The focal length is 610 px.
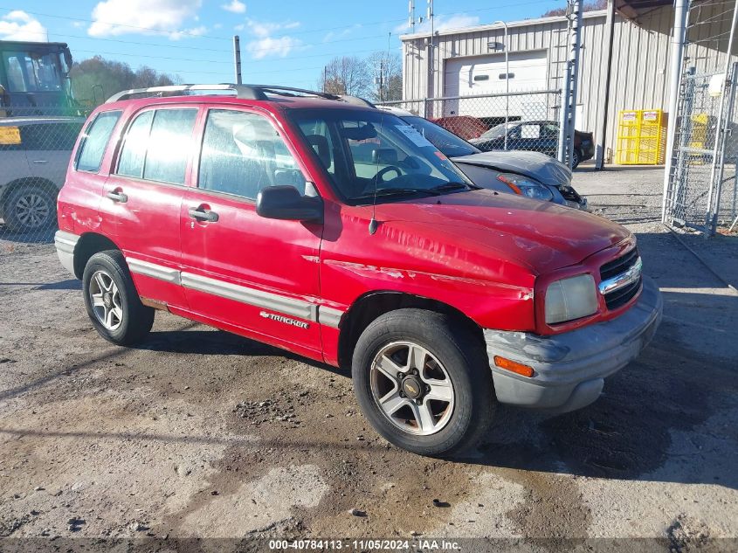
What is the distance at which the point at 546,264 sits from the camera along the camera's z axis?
292 centimetres

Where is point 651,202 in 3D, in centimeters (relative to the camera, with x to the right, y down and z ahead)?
(563, -148, 1224)

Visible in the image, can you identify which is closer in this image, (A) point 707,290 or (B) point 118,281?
(B) point 118,281

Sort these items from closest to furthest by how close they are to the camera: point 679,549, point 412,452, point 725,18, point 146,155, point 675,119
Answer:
1. point 679,549
2. point 412,452
3. point 146,155
4. point 675,119
5. point 725,18

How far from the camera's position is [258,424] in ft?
12.2

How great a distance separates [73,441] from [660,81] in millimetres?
24032

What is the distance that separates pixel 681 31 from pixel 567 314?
8.07 meters

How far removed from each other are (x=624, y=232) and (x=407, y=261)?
1.39 metres

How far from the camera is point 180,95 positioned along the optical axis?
4.69m

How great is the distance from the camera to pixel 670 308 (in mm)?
5652

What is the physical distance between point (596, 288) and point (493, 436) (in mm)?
1059

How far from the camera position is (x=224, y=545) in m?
2.66

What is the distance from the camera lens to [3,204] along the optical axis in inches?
390

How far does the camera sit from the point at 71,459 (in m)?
3.38

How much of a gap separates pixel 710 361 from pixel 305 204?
10.5 ft

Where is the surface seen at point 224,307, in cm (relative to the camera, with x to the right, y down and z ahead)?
(-97, 21, 410)

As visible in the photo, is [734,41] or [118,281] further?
[734,41]

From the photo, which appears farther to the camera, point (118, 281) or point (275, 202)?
point (118, 281)

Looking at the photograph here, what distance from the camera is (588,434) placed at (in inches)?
137

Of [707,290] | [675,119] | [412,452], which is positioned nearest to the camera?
[412,452]

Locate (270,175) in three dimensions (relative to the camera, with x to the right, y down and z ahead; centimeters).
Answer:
(-62, -63, 384)

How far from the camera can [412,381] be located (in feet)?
10.6

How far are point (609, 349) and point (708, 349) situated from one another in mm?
2182
